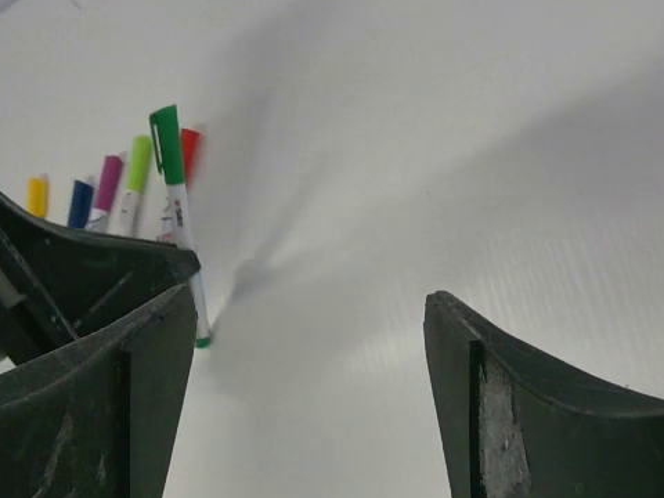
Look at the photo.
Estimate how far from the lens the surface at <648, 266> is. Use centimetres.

22.6 cm

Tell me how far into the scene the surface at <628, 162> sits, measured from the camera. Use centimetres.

23.9 cm

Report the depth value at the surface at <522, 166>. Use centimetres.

26.2 cm

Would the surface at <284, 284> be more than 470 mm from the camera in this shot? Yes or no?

no

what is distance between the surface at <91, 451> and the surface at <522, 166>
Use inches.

9.1 in

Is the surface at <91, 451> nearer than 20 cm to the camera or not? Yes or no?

yes

